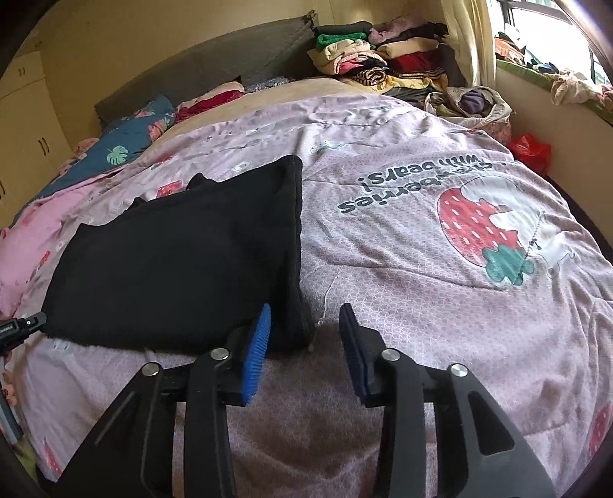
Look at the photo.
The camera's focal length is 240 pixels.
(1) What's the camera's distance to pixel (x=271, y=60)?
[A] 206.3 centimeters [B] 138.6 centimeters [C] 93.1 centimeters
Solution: B
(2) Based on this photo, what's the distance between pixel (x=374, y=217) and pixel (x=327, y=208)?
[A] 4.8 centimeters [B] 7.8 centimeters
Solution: A
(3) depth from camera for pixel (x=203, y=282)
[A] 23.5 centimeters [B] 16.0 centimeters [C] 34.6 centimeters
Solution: B
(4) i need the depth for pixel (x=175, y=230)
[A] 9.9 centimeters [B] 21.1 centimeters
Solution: B
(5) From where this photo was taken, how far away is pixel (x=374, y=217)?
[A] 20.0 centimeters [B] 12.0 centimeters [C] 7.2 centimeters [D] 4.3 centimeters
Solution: A
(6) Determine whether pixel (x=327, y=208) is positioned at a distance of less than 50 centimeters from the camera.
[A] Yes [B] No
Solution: A
